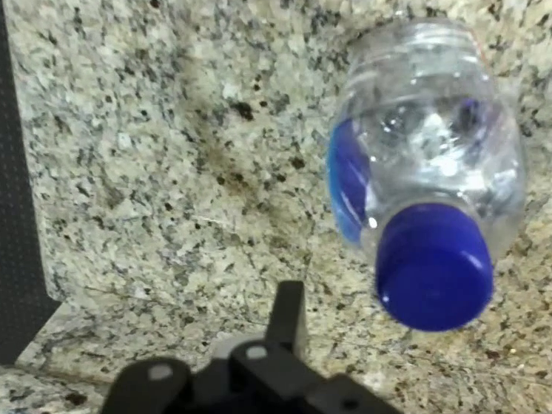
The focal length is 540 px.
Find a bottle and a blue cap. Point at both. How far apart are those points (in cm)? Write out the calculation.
Bottle: at (425, 150), depth ≈ 15.5 cm
Blue cap: at (434, 263), depth ≈ 13.2 cm
Difference in the image plane ≈ 3.2 cm
Depth difference = 15.5 − 13.2 = 2.3 cm
Distance = √(difference in the image plane² + depth difference²) = √(3.2² + 2.3²) = 3.9 cm
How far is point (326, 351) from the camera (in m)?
0.382
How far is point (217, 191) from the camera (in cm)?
33.3
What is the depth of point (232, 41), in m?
0.282
